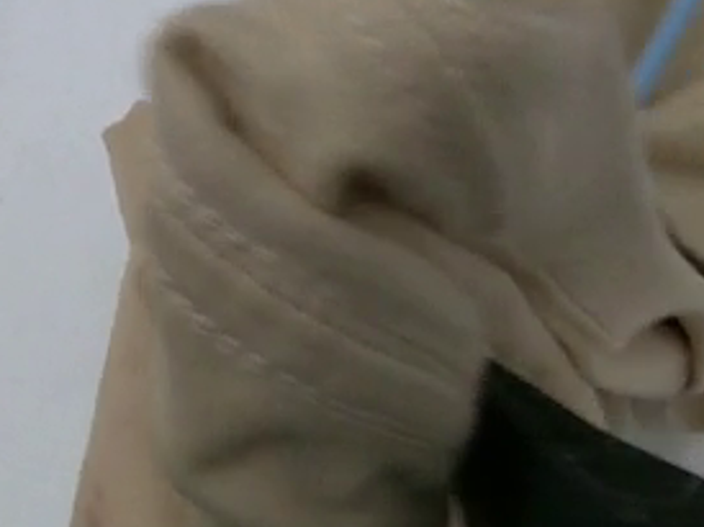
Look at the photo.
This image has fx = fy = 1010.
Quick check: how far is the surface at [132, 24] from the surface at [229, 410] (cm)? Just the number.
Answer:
31.9
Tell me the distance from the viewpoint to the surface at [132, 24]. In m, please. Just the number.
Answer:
0.398
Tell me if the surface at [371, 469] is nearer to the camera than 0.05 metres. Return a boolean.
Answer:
false
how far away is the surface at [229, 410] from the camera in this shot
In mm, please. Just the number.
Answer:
110
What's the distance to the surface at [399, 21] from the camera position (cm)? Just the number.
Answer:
10.0
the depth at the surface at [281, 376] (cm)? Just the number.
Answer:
10.8
